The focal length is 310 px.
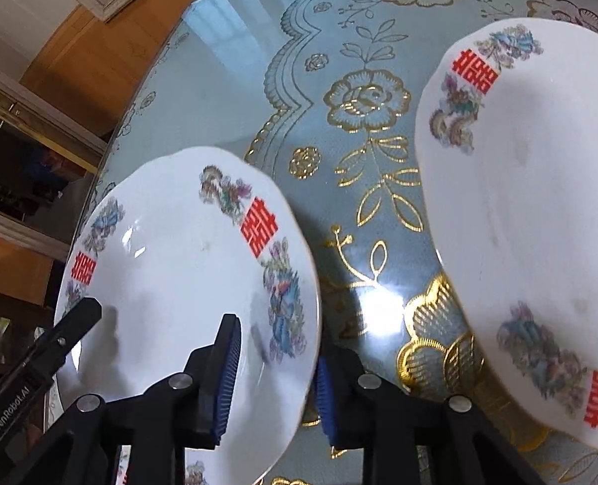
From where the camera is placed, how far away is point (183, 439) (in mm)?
62

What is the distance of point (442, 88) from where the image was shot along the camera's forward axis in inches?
3.94

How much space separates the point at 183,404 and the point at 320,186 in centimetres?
12.1

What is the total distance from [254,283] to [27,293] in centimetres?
221.1

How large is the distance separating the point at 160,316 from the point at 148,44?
1.52 m

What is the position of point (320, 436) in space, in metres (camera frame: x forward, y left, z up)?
(0.115, -0.011, -0.085)

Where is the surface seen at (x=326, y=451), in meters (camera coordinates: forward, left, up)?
(0.112, -0.014, -0.092)

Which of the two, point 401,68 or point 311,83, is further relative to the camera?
point 311,83

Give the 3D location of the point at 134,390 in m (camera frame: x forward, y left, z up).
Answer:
(0.143, 0.093, -0.086)

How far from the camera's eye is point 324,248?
145mm

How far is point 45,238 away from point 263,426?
88.86 inches

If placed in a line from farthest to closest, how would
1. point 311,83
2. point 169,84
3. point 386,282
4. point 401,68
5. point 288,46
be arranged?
point 169,84 > point 288,46 > point 311,83 > point 401,68 > point 386,282

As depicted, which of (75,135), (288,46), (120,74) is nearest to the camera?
(288,46)

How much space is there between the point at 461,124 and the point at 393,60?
0.321ft

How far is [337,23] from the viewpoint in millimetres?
200

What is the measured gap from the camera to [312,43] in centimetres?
20.1

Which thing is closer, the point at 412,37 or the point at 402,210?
the point at 402,210

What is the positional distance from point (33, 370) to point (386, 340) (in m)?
0.17

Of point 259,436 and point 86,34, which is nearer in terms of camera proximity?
point 259,436

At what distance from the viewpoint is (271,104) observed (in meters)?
0.19

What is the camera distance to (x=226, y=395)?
0.08m

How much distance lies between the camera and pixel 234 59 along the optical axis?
23.7 cm

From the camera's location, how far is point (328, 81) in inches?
7.09
